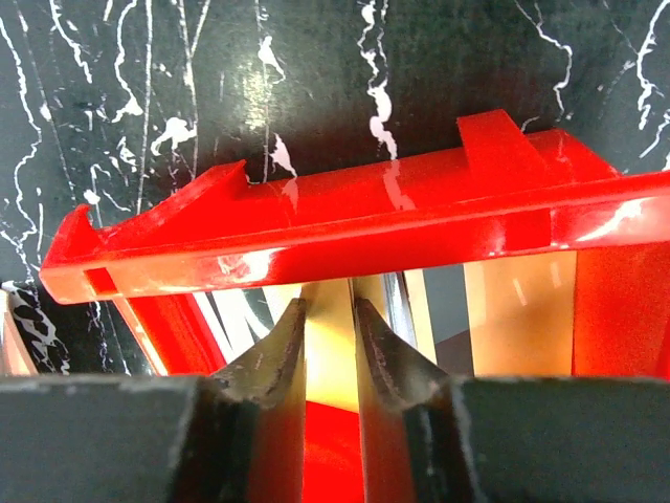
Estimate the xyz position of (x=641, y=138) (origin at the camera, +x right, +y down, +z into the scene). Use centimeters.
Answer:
(9.5, -3.7, 12.8)

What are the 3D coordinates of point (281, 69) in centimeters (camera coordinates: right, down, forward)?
(-2.0, -6.3, 13.7)

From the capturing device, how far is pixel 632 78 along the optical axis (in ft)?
0.40

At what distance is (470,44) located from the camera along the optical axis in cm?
12.4

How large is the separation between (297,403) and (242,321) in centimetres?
9.8

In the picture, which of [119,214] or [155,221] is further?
[119,214]

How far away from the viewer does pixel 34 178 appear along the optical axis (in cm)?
17.8

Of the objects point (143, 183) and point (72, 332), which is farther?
point (72, 332)

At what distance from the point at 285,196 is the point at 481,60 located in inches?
2.92

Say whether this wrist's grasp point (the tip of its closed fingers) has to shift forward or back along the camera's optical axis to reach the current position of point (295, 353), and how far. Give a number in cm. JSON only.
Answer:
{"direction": "back", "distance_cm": 5.5}

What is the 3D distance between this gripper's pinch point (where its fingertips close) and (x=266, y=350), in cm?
5.7

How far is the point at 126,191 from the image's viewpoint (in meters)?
0.17

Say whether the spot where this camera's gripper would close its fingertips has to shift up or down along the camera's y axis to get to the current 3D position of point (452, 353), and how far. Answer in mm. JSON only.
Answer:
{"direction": "down", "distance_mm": 22}

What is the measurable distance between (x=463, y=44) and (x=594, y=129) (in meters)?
0.05

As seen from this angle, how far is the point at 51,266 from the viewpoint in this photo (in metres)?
0.09

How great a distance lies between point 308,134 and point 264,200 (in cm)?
3.1

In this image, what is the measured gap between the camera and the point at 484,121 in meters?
0.12

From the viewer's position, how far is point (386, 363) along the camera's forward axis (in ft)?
0.28

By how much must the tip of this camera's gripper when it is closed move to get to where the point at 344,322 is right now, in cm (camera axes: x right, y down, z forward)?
(0.4, 0.6, 0.8)

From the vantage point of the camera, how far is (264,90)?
14.2cm

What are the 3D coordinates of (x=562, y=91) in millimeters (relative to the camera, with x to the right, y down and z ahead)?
(69, -51, 125)

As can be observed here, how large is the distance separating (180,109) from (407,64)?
0.273 ft

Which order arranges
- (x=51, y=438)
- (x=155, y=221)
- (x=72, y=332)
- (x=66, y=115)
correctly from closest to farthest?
1. (x=51, y=438)
2. (x=155, y=221)
3. (x=66, y=115)
4. (x=72, y=332)

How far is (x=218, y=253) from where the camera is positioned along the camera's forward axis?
7.7cm

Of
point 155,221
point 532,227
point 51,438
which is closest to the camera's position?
point 51,438

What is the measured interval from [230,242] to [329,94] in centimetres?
8.2
